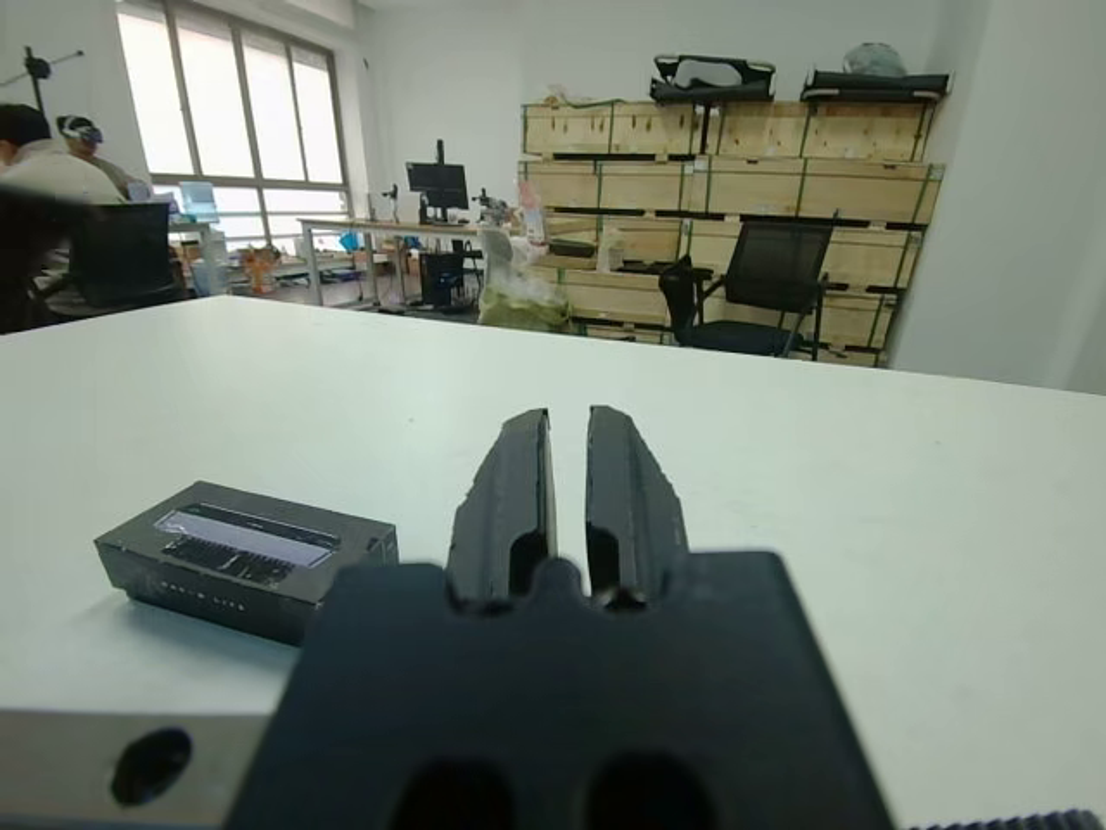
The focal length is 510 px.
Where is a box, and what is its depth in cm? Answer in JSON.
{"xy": [239, 561], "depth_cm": 21.3}
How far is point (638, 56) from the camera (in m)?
2.970
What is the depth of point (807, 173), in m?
2.416
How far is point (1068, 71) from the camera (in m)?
1.780
